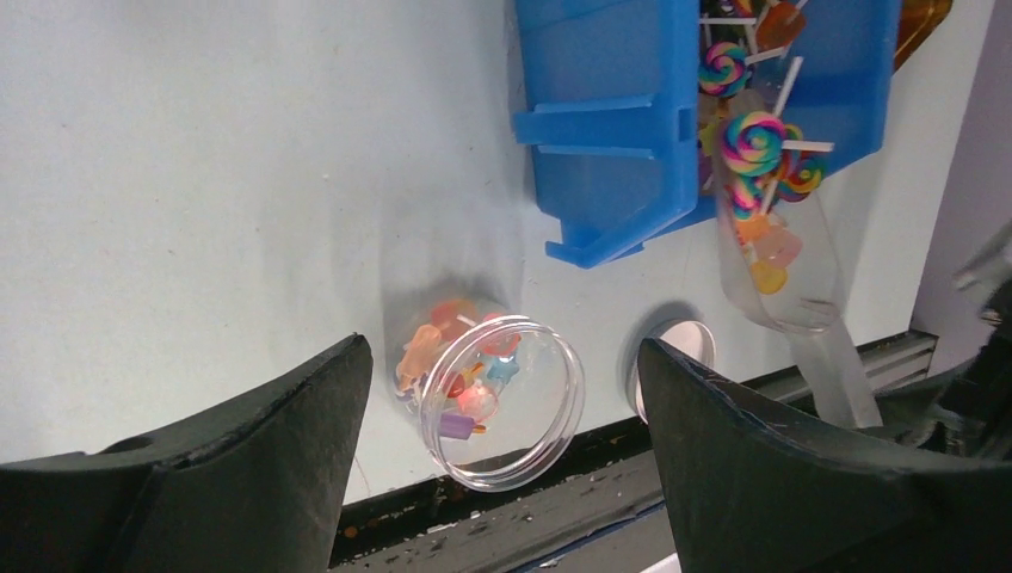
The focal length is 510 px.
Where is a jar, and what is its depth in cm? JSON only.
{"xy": [486, 370], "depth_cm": 28.5}
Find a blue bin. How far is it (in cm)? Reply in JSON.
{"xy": [605, 128], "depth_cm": 20.7}
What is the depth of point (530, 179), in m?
0.286
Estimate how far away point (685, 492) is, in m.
0.110
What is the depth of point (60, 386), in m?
0.195
